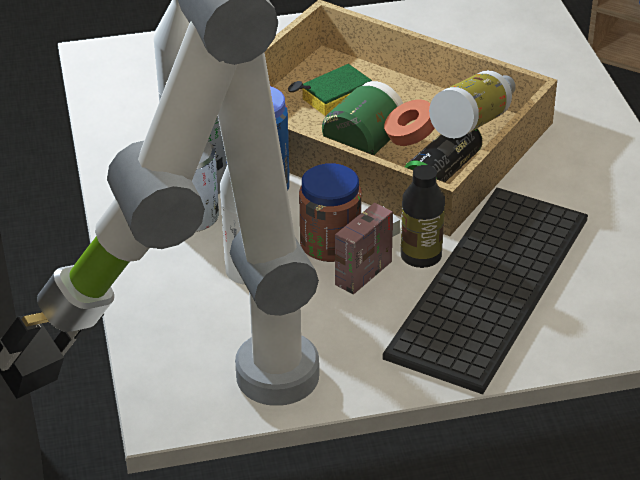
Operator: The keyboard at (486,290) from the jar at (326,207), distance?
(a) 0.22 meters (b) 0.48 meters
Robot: a
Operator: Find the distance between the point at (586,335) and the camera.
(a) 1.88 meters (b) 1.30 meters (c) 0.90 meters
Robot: a
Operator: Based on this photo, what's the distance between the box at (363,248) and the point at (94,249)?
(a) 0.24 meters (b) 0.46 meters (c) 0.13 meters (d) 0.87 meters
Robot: b
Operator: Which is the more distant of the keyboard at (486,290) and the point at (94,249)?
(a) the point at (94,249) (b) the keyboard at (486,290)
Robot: b
